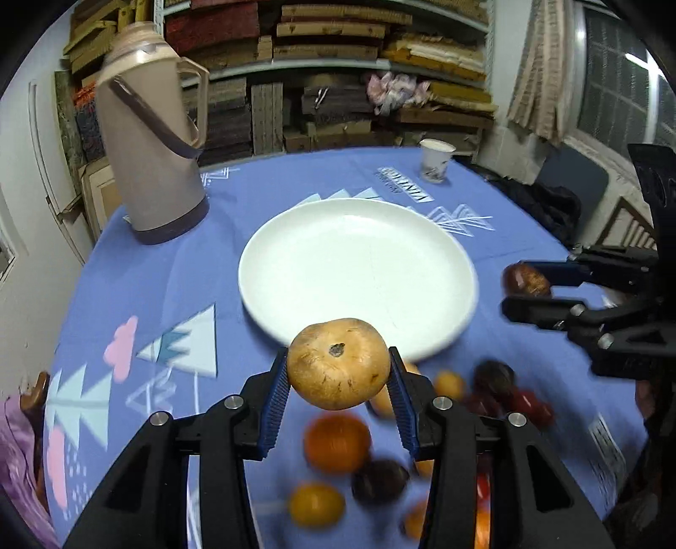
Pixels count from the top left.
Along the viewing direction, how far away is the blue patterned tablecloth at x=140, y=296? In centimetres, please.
27.4
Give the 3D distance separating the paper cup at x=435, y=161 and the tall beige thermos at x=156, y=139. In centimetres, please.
50.6
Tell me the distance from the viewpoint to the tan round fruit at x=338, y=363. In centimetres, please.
9.6
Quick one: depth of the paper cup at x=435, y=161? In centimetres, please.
46.6
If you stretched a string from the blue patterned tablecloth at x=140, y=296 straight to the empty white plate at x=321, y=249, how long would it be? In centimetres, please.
25.7
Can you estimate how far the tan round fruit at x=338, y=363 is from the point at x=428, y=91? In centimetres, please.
157.2
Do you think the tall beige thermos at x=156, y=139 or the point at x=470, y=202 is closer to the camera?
tall beige thermos at x=156, y=139
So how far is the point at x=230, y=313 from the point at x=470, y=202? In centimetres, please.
47.0
